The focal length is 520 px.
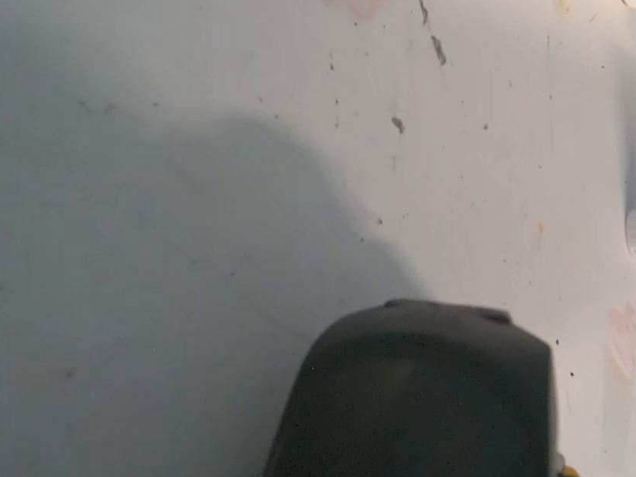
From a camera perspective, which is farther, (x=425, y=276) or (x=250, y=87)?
(x=425, y=276)

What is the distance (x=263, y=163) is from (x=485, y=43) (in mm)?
104

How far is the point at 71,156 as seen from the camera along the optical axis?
0.090 meters

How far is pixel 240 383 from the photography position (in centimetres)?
10.6

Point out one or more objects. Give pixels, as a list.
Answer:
- black-and-yellow tape measure (406, 432)

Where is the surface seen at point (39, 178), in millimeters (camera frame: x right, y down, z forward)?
(-42, -9, 87)

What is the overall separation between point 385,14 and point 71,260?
0.322 ft

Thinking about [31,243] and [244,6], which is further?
[244,6]

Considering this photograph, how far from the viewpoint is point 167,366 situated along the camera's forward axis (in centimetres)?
9.8

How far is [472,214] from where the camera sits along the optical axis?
0.159 meters

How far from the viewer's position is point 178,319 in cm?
9.9

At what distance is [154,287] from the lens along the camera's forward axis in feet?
0.318

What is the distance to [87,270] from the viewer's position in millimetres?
91

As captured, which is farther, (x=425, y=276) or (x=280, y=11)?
(x=425, y=276)

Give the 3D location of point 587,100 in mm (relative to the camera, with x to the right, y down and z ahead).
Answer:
(127, -60, 224)

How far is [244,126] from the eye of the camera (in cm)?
11.0

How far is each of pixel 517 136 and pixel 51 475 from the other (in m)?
0.162
